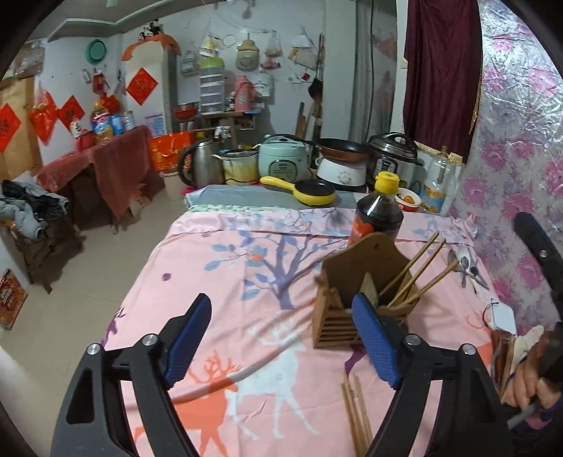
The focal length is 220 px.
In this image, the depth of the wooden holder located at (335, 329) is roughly 0.30 m.
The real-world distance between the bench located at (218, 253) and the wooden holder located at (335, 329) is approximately 0.34 m.
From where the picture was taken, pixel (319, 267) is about 0.49 m away.
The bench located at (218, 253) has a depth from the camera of 0.52 m.
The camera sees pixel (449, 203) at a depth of 0.68 m.
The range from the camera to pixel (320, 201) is 0.71 m.
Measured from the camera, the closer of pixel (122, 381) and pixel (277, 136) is pixel (122, 381).
